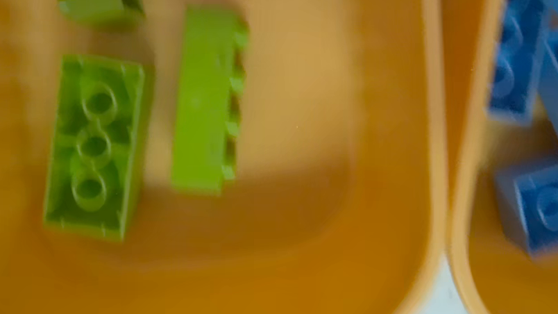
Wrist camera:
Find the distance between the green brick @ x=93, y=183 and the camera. roughly 0.185 meters
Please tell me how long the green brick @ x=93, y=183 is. roughly 0.065 meters
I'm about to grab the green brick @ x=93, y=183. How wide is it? roughly 0.035 meters
